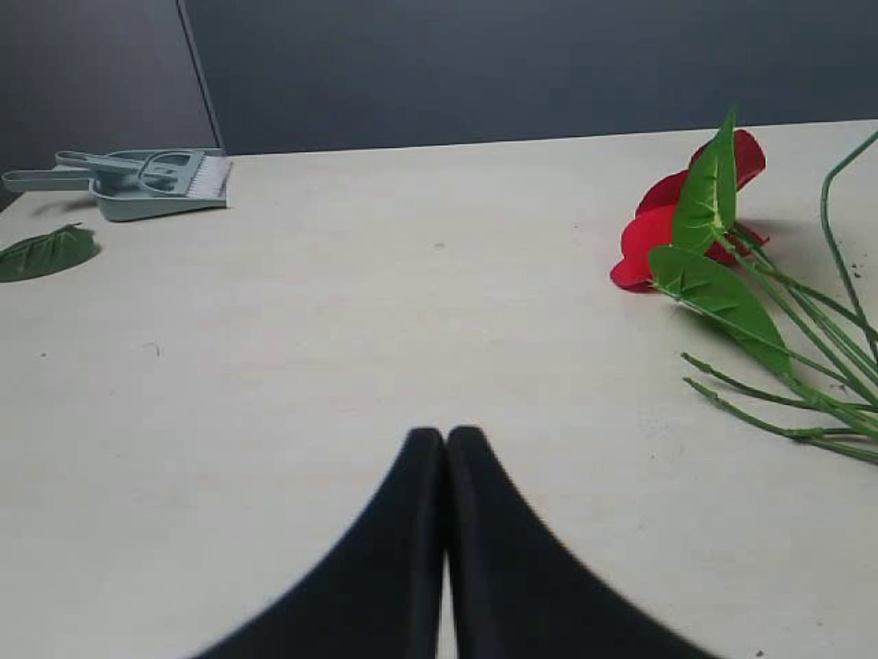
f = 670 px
**Is the red flower right of the gripper or left of it?**
right

**How much approach distance remains between the fingertips and the red flower? (in mm) Leave out the unit.**
326

